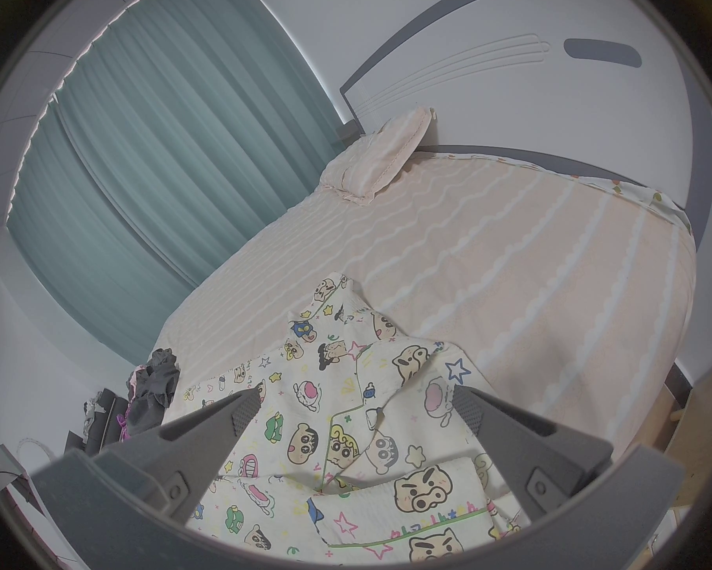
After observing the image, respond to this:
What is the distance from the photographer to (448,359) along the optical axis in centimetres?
20.1

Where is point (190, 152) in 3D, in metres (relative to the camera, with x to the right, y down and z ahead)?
(-1.119, -0.911, 0.991)

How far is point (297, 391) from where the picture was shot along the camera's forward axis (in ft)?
0.918

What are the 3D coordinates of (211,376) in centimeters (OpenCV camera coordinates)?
(-36.0, 22.7, 41.3)

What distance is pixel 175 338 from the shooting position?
791mm

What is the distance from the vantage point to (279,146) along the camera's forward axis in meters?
1.233

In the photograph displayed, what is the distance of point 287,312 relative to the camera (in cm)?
43.2

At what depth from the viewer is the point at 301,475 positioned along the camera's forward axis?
0.178 m

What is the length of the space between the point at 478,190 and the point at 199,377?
846mm

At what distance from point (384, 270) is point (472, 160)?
469 millimetres

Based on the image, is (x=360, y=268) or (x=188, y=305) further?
(x=188, y=305)

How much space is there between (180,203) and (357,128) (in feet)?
4.393

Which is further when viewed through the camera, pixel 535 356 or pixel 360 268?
pixel 360 268

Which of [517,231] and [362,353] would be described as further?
[517,231]

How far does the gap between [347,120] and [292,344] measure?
1527mm

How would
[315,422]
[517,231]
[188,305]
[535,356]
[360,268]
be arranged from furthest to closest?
[188,305], [360,268], [517,231], [315,422], [535,356]

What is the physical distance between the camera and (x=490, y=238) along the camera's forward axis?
0.290 m

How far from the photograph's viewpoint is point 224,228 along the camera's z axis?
4.436 ft

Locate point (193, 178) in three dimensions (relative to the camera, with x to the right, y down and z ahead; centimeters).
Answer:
(-113.4, -75.8, 108.3)

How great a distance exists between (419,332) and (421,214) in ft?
0.959

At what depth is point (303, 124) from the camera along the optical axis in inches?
48.07

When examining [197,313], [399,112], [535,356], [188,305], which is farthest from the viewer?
[188,305]

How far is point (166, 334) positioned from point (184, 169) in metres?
1.121
